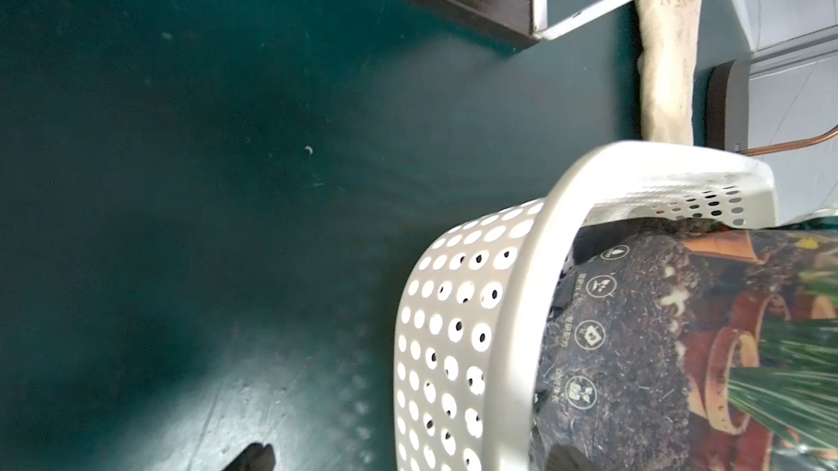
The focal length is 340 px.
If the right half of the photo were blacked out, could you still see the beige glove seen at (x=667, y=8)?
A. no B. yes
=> A
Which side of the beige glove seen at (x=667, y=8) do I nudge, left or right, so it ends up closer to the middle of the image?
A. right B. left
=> A
